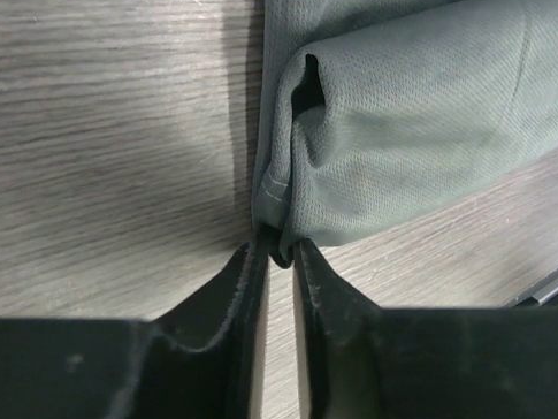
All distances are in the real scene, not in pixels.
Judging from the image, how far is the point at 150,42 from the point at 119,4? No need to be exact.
10mm
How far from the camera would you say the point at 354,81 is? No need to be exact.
119mm
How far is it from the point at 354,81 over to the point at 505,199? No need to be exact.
186mm
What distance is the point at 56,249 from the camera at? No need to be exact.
113mm
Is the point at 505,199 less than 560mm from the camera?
Yep
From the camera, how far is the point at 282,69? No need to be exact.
119mm
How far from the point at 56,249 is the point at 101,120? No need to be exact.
35mm
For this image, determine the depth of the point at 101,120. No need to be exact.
103mm
